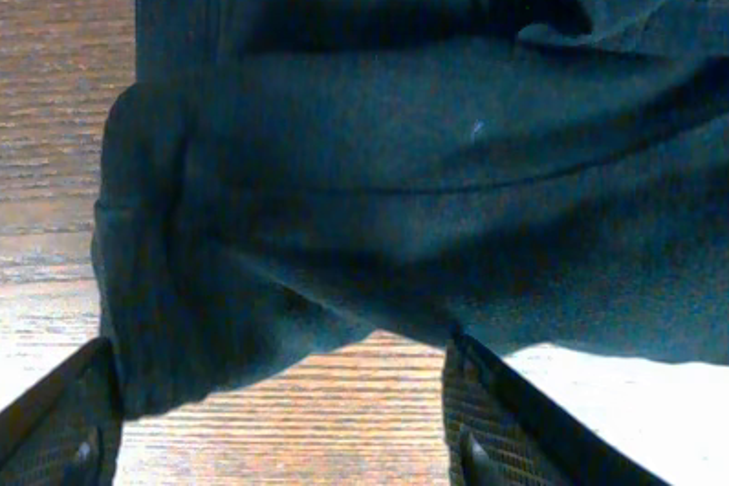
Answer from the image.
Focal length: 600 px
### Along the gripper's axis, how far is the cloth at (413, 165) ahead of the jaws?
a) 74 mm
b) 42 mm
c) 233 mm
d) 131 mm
b) 42 mm

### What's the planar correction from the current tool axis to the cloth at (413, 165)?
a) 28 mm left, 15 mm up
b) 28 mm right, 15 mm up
b) 28 mm right, 15 mm up

